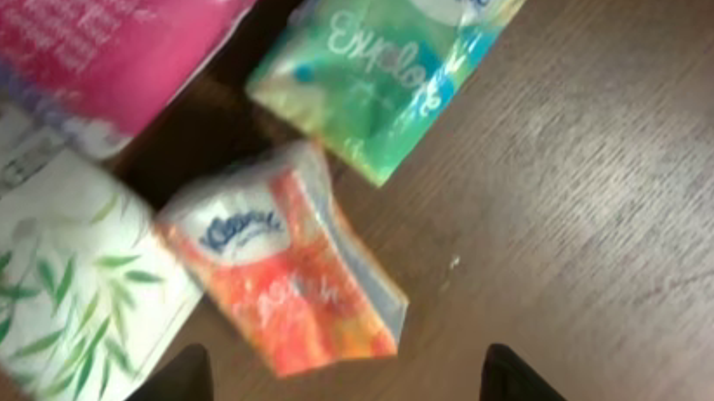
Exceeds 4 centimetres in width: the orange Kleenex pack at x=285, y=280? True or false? True
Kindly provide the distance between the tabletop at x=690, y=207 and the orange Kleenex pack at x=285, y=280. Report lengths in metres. Just about 0.175 metres.
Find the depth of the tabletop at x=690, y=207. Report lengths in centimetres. Estimated at 23.5 centimetres.
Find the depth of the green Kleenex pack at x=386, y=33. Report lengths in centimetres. Its depth is about 15.4 centimetres.
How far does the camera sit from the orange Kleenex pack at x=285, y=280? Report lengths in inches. Roughly 7.0 inches from the viewpoint.
